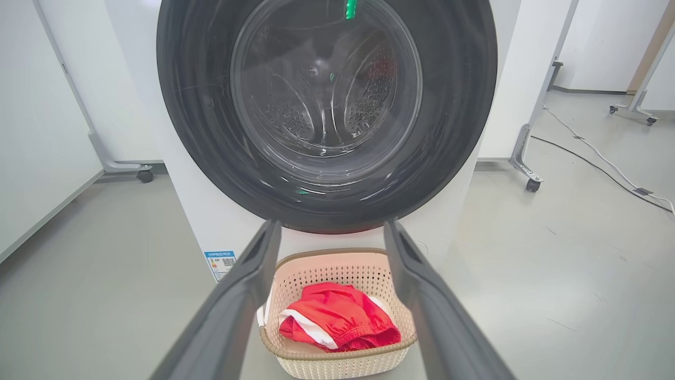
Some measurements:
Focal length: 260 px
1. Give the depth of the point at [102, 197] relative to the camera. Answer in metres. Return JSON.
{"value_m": 1.01}
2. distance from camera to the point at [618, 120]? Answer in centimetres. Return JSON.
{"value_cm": 201}
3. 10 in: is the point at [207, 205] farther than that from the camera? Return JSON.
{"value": true}
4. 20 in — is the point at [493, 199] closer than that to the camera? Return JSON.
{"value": false}
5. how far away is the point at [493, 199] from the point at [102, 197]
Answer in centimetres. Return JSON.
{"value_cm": 158}
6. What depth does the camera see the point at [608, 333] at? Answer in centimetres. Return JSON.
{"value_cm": 56}
